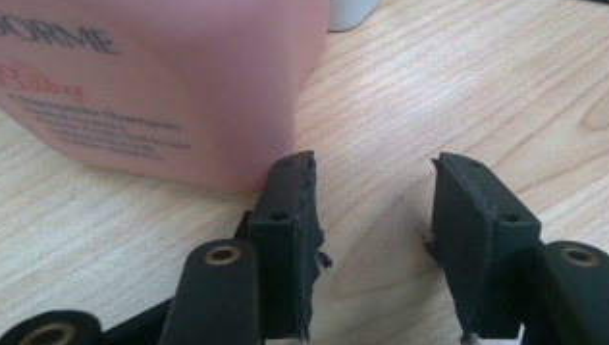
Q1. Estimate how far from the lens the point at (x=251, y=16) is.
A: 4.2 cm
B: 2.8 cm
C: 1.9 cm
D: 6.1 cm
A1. D

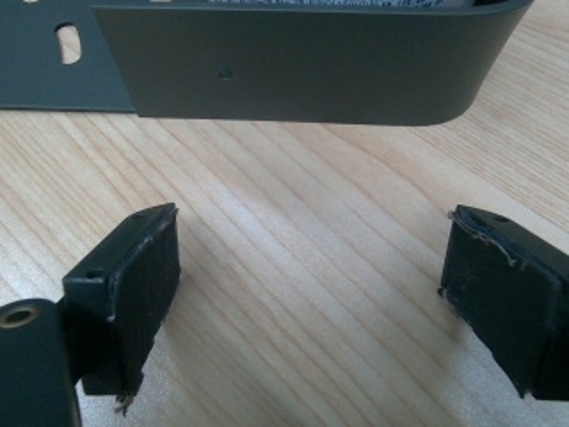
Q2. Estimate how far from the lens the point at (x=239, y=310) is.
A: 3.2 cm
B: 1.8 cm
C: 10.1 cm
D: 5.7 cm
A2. C

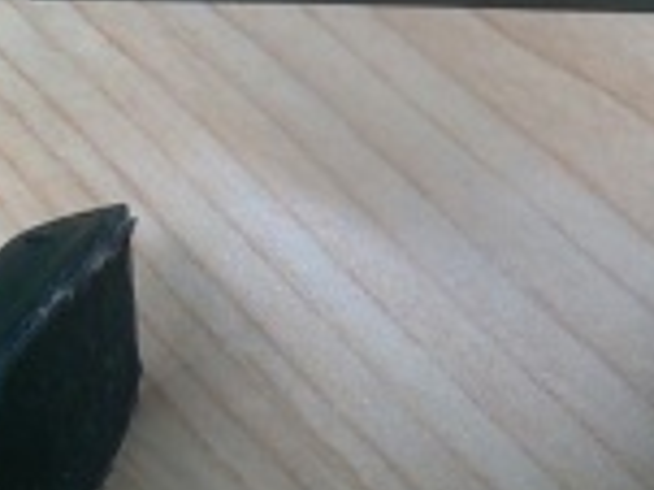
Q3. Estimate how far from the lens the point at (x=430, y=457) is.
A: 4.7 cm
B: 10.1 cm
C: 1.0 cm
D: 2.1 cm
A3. B

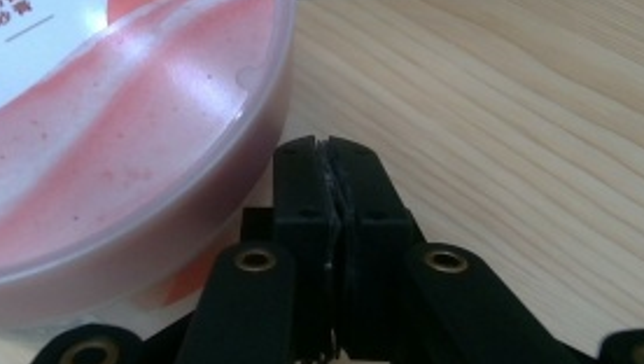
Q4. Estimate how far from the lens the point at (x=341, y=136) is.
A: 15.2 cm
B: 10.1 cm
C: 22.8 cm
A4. A

